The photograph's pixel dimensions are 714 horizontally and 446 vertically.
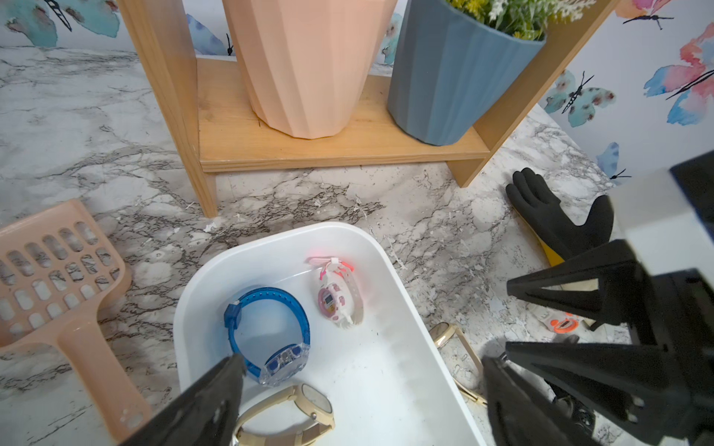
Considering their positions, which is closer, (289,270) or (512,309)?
(289,270)

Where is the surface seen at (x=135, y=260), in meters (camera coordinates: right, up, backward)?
(-0.209, -0.029, -0.232)

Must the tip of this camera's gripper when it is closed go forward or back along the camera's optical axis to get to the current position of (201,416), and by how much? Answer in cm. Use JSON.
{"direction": "back", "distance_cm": 1.8}

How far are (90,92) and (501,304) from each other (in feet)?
1.873

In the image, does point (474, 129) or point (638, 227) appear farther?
point (474, 129)

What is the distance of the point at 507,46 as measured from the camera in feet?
0.682

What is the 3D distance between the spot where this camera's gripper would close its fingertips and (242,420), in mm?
146

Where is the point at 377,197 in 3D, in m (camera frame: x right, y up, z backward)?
(0.024, 0.038, -0.347)

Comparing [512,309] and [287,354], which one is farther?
[512,309]

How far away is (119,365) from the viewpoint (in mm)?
177

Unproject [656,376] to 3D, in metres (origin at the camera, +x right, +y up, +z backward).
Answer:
(0.135, -0.063, -0.113)

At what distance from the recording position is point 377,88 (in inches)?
13.51

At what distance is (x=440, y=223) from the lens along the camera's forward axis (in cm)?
35.2

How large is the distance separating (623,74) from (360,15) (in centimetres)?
73.4

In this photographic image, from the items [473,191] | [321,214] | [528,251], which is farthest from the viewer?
[473,191]

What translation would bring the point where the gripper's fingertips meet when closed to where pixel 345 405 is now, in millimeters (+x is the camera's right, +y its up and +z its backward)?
(-13, -94, -121)

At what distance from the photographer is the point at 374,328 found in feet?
0.837

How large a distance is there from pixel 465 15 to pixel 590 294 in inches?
8.46

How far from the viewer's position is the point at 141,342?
0.668ft

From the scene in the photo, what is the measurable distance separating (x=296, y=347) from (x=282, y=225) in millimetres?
136

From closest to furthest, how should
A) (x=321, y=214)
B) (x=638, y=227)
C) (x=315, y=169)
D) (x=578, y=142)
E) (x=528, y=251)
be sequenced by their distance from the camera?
(x=638, y=227), (x=321, y=214), (x=315, y=169), (x=528, y=251), (x=578, y=142)

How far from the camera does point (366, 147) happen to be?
27.9 centimetres

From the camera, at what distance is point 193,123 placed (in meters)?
0.208

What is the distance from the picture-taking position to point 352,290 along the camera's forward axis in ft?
0.809

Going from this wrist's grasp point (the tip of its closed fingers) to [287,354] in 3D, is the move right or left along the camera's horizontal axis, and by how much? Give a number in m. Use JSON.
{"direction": "left", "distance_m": 0.056}

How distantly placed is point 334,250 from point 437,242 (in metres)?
0.154

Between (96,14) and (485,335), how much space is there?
2.073 feet
